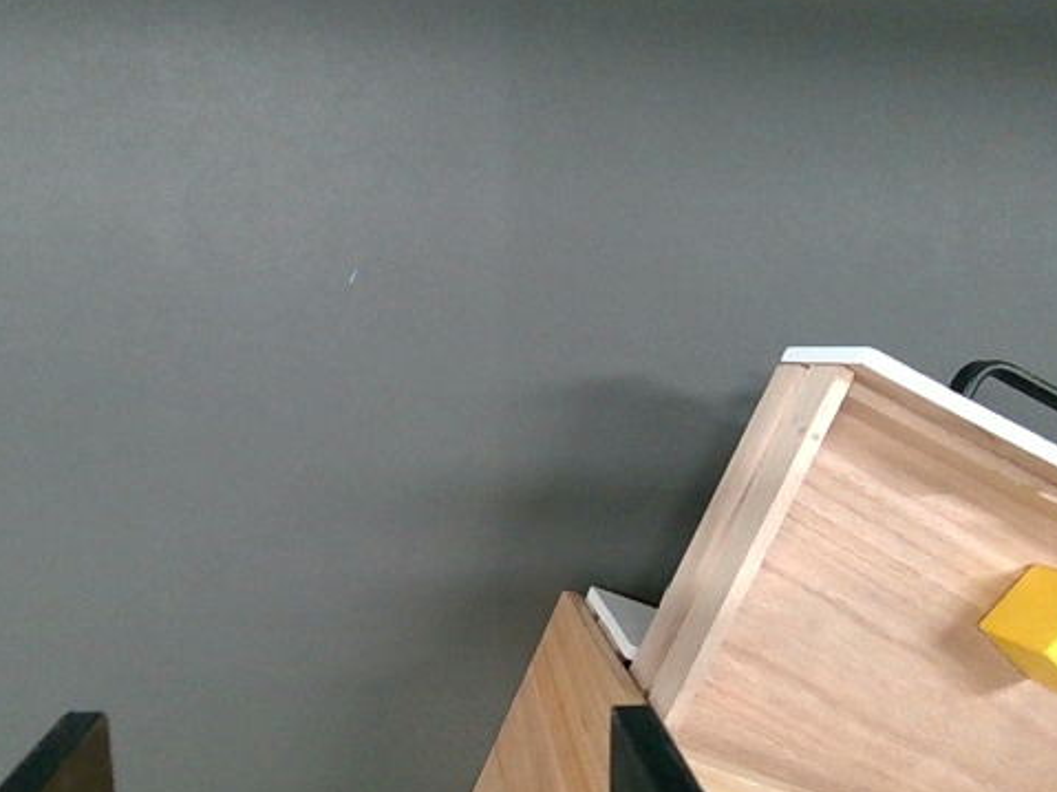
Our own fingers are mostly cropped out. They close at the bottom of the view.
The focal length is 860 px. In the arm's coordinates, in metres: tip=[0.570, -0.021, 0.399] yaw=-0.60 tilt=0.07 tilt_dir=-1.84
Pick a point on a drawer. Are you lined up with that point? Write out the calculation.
Drawer: pixel (855, 632)
Spot straight below the gripper: (390, 442)
Error right in the image ~ 0.262 m
Error up in the image ~ -0.099 m
Image right, in the arm's axes = (cos(yaw), sin(yaw)) = (cos(-0.60), sin(-0.60)) = (0.825, -0.565)
Image up, in the arm's axes = (-sin(yaw), cos(yaw)) = (0.565, 0.825)
Move = error right * image right + error up * image up = 0.262 * (0.825, -0.565) + (-0.099) * (0.565, 0.825) = (0.160, -0.230) m
New position = tip + move = (0.570, -0.021) + (0.160, -0.230) = (0.730, -0.251) m
Distance to move = sqrt(0.160**2 + (-0.230)**2) = 0.280 m
Lined up (within 0.02 m)? 0.280 >= 0.02, so no
